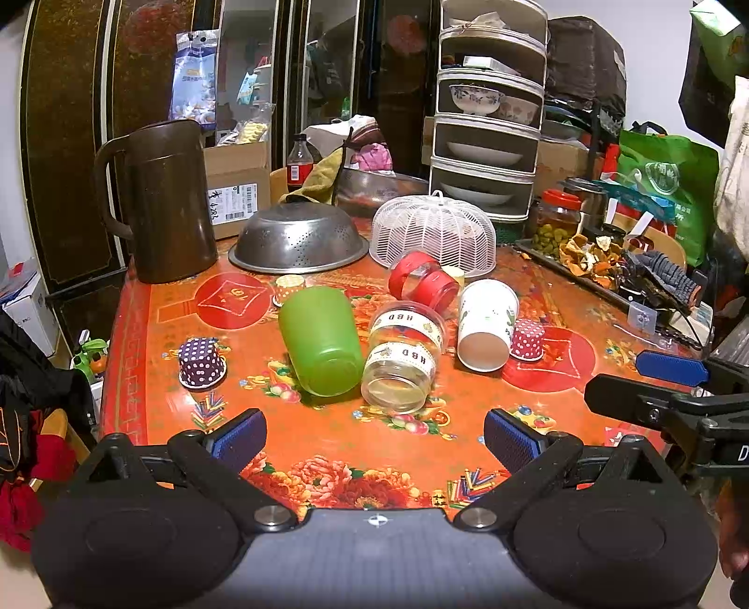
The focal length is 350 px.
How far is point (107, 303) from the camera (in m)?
0.973
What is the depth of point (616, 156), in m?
0.878
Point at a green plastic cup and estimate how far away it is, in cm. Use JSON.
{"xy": [321, 342], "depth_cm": 28.6}
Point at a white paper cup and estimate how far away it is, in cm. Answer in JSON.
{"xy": [487, 323], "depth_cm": 32.4}
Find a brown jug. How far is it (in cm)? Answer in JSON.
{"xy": [164, 202], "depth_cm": 45.0}
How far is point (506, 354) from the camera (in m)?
0.323
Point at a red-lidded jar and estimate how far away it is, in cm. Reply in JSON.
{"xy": [424, 281], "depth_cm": 40.5}
